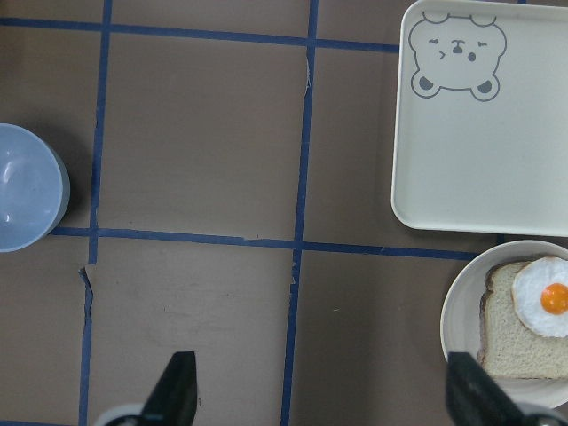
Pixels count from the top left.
Is the plate at (x=460, y=335) further left than the gripper is? Return JSON.
Answer: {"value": false}
Sideways, where's the bread compared to the fingertips? (Unit: millimetres) Return JSON. Positive means left.
Answer: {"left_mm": -250}
Camera distance of the bread? (Unit: millimetres) Return JSON.
Answer: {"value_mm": 473}
How far in the gripper's pointing direction does the plate at (x=460, y=335) lie beyond the fingertips? (Unit: millimetres) Return JSON.
Answer: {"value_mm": 315}
